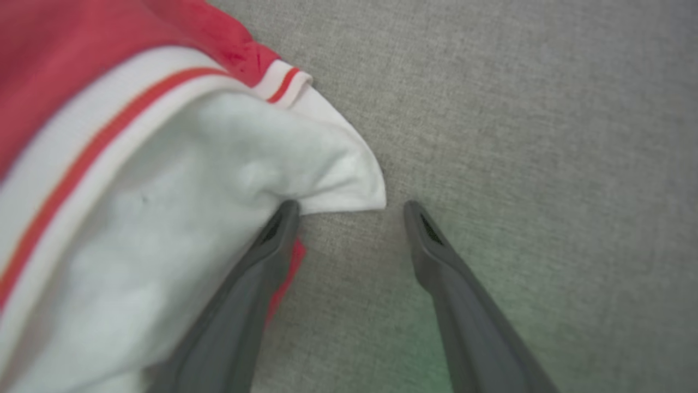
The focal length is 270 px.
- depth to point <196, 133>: 2.4 in
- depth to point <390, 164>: 4.1 in
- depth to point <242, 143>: 2.8 in
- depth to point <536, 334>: 3.7 in
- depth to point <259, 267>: 3.0 in
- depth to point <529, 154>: 4.0 in
